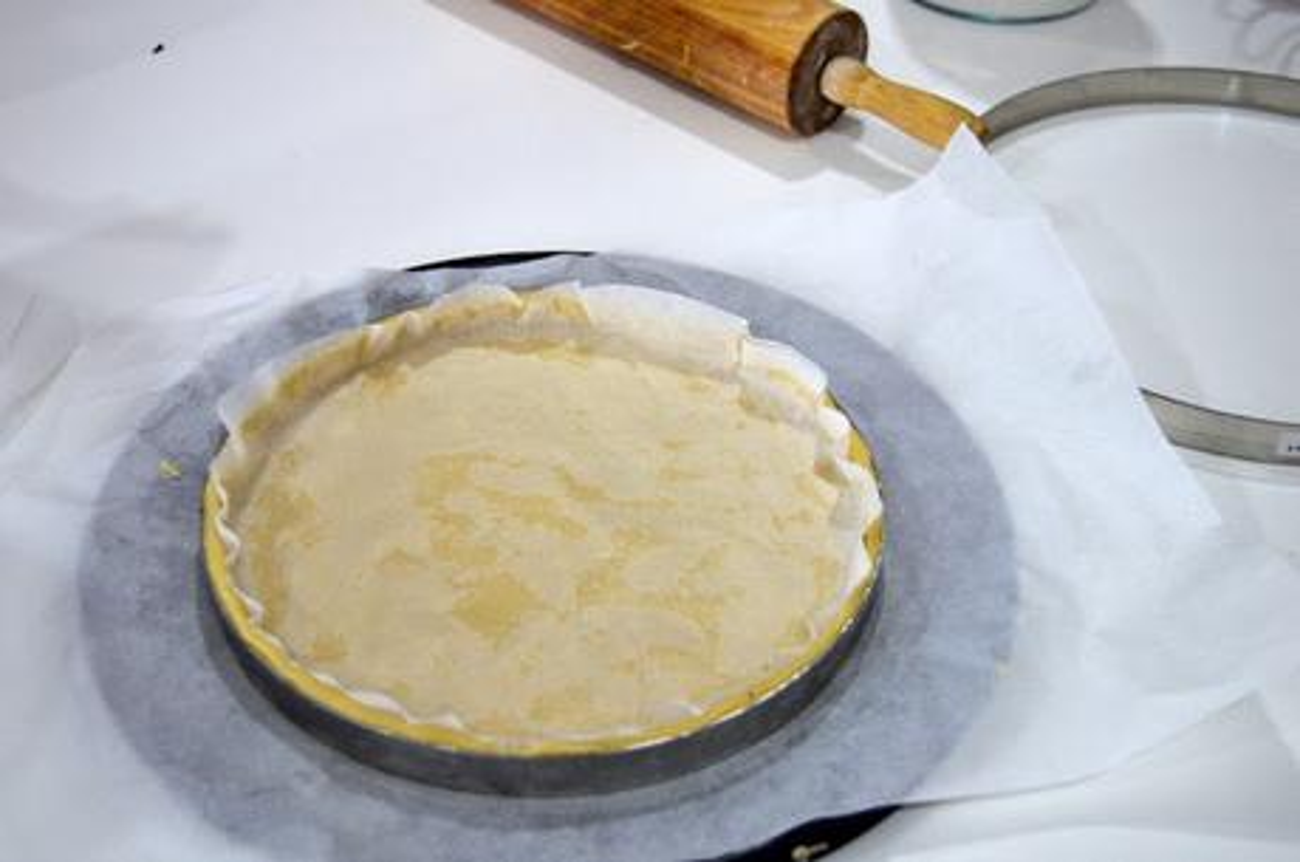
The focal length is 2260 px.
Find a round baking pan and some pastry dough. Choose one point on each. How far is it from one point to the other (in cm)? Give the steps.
Round baking pan: pixel (555, 758), depth ~ 74.8 cm
Pastry dough: pixel (544, 518), depth ~ 85.3 cm
Difference across the image ~ 7.6 cm
Depth difference = 85.3 - 74.8 = 10.5 cm
Distance = sqrt(difference across the image**2 + depth difference**2) = sqrt(7.6**2 + 10.5**2) = 13.0 cm
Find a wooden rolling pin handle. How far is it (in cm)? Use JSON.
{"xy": [897, 103], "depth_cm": 106.5}
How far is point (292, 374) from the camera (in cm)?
89.1
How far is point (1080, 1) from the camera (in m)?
1.235
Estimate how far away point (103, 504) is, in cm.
86.4
